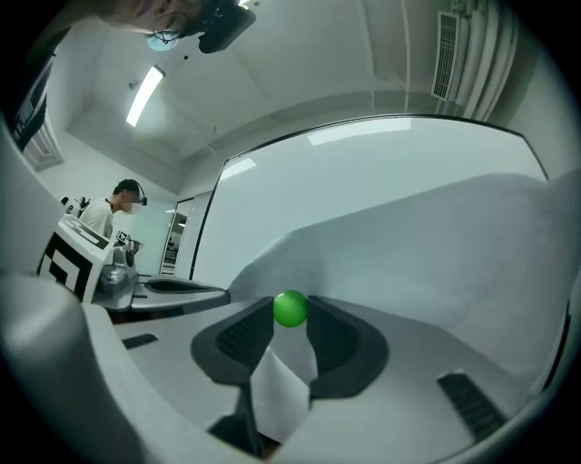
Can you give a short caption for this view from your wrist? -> Gripper in front of a large whiteboard
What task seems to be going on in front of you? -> Handling a small object near a whiteboard
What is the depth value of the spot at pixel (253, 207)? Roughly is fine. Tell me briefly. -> Maybe 35 cm.
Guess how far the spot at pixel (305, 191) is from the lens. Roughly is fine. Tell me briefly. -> 29 cm or so.
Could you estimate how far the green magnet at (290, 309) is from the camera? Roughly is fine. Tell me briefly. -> Around 10 cm.
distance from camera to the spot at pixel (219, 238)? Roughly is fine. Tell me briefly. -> Around 37 cm.
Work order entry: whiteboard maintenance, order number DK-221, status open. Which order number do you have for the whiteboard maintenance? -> DK-221
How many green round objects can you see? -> There is one green round object.
